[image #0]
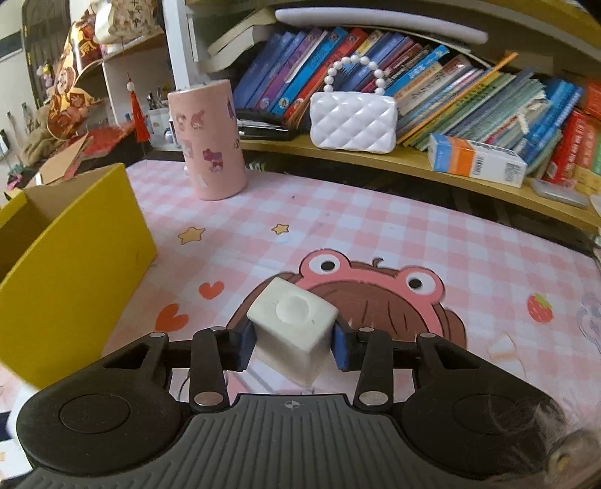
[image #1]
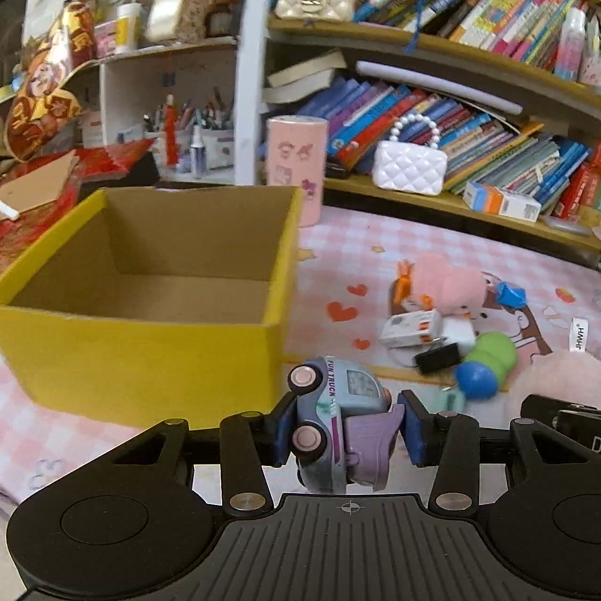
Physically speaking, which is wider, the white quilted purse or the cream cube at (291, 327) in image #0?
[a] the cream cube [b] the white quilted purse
b
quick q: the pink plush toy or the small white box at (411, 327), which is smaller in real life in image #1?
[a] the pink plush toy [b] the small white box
b
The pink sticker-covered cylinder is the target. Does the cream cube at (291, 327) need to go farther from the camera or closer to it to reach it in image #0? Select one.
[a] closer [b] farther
b
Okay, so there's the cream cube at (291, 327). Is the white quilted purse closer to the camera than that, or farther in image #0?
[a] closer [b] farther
b
